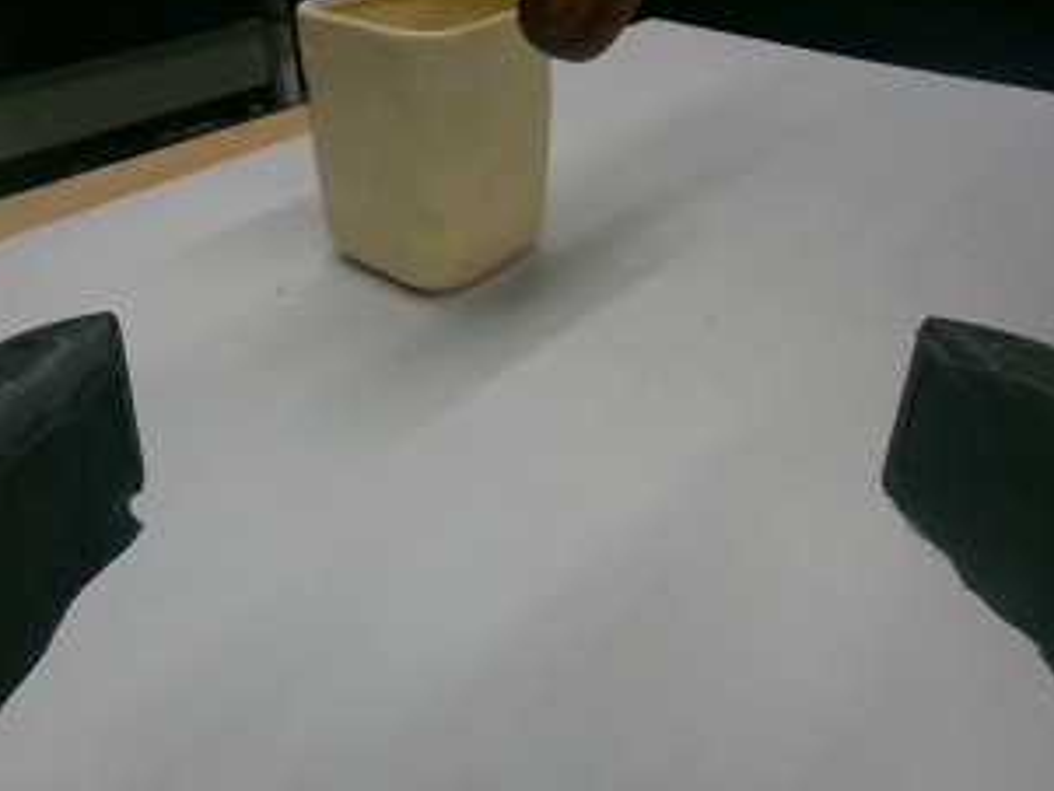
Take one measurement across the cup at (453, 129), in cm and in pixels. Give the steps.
Physical size ~ 9.6 cm
Endpoints: (317, 149), (546, 117)
Size in the image = sqrt((546 - 317)**2 + (149 - 117)**2) = 231 px
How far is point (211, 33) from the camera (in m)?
1.69
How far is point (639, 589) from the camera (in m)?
0.22
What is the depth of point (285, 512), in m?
0.24
